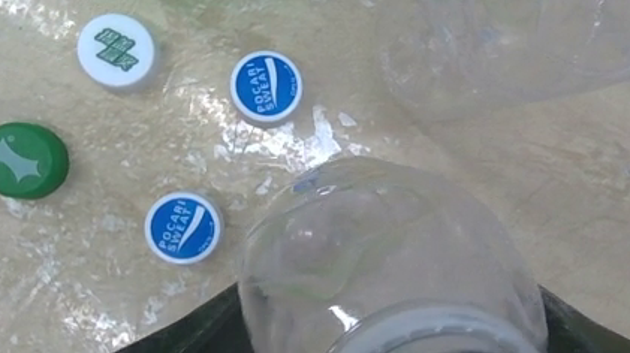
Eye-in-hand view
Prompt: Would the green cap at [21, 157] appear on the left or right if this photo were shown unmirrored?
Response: Left

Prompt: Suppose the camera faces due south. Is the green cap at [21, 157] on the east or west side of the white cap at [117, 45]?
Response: East

